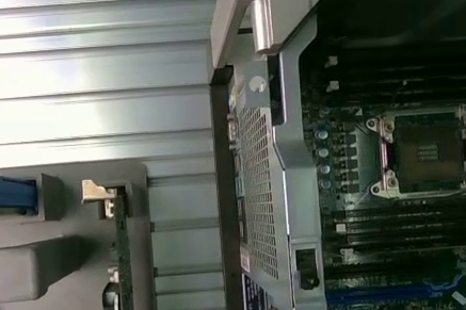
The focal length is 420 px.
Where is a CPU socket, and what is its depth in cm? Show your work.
Pixel: (428, 145)
Endpoints: (421, 110), (427, 195)
Span in pixels = √((427 − 421)² + (195 − 110)²) = 85 px
Real span ≈ 7.3 cm
Distance from the camera = focal length × real span / span in pixels = 420 × 7.3 / 85 = 36.1 cm
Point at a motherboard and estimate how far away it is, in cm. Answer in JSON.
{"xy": [415, 127], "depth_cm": 35.3}
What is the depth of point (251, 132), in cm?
27.5
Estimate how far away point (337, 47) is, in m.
0.34
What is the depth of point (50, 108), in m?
0.37
